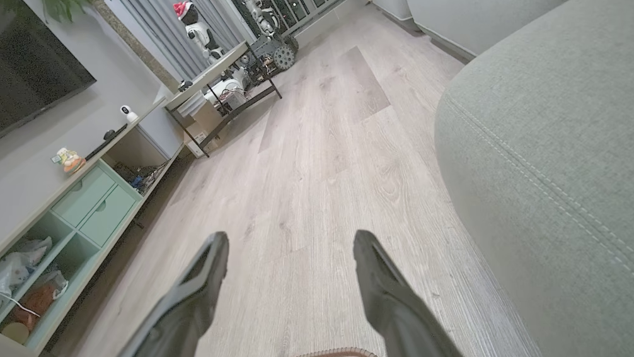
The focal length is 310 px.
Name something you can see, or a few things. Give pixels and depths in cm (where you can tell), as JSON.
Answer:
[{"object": "seat", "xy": [579, 171], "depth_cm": 26.0}, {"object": "low table", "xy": [212, 71]}]

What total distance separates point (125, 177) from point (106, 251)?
0.836 metres

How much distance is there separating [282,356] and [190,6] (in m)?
3.330

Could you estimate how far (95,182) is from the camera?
163.6 centimetres

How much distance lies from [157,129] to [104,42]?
4.201ft

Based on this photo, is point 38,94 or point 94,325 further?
point 38,94

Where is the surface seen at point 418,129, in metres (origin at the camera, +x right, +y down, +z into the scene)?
(0.342, -0.163, 1.114)

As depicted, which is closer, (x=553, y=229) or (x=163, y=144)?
(x=553, y=229)

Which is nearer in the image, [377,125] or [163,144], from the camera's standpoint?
[377,125]

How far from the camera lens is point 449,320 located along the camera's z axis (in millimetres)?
585

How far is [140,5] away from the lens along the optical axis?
3.256 metres

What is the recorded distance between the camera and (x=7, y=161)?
1.632 m

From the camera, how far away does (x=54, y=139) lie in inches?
76.78

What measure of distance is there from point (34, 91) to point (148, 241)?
1.288m

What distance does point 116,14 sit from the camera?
9.257 feet

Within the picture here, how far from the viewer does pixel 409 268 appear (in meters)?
0.715

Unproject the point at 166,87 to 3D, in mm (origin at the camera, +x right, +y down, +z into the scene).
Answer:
(-1486, -896, 3044)

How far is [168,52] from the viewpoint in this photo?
135.21 inches
